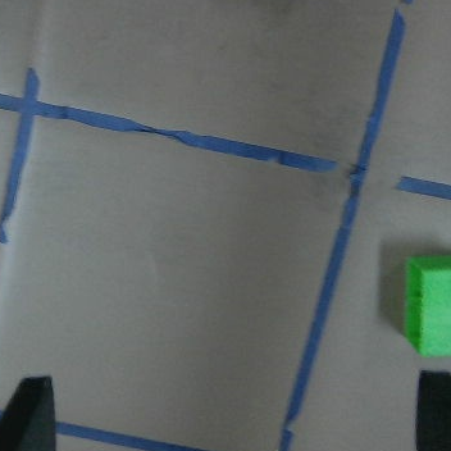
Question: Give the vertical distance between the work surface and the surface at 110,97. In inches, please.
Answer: 0

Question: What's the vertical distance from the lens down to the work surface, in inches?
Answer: 17

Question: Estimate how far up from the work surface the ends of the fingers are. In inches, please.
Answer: 11

